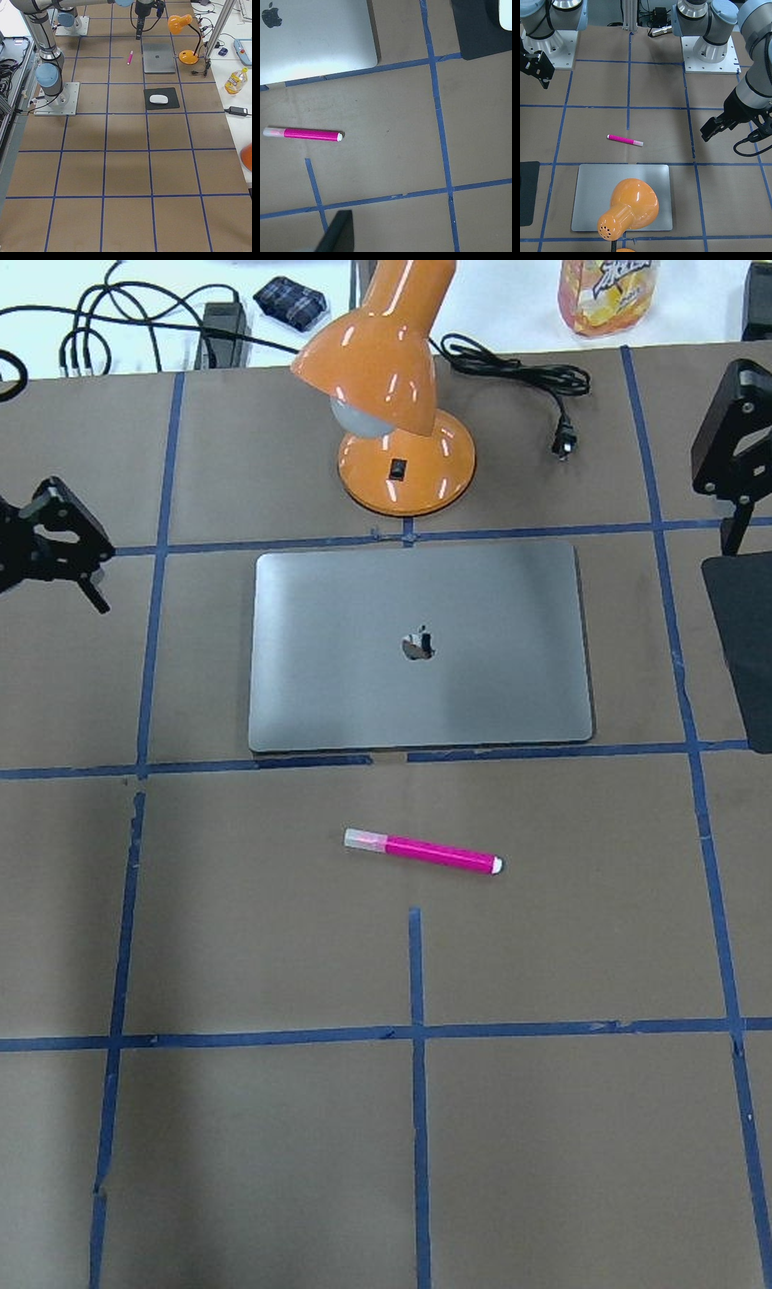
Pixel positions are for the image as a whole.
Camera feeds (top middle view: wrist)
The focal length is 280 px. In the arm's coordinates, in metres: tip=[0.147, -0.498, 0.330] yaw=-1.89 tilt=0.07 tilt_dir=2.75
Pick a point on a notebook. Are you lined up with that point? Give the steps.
Notebook: pixel (293, 20)
Spot straight below the gripper: (424, 110)
Error right in the image ≈ -0.206 m
Error up in the image ≈ 0.151 m
Image right, in the arm's axes = (cos(yaw), sin(yaw)) = (cos(-1.89), sin(-1.89)) = (-0.314, -0.949)
Image up, in the arm's axes = (-sin(yaw), cos(yaw)) = (0.949, -0.314)
Move = error right × image right + error up × image up = -0.206 × (-0.314, -0.949) + 0.151 × (0.949, -0.314) = (0.208, 0.148) m
Goal = tip + move = (0.147, -0.498) + (0.208, 0.148) = (0.355, -0.350) m
Distance to move = √(0.208² + 0.148²) = 0.255 m
Lined up (within 0.02 m)? 0.255 ≥ 0.02, so no
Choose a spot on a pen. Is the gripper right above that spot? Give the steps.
Pen: pixel (303, 133)
Spot straight below the gripper: (424, 110)
Error right in the image ≈ -0.212 m
Error up in the image ≈ -0.036 m
Image right, in the arm's axes = (cos(yaw), sin(yaw)) = (cos(-1.89), sin(-1.89)) = (-0.314, -0.949)
Image up, in the arm's axes = (-sin(yaw), cos(yaw)) = (0.949, -0.314)
Move = error right × image right + error up × image up = -0.212 × (-0.314, -0.949) + (-0.036) × (0.949, -0.314) = (0.032, 0.212) m
Goal = tip + move = (0.147, -0.498) + (0.032, 0.212) = (0.179, -0.286) m
Distance to move = √(0.032² + 0.212²) = 0.214 m
Lined up (within 0.02 m)? 0.214 ≥ 0.02, so no
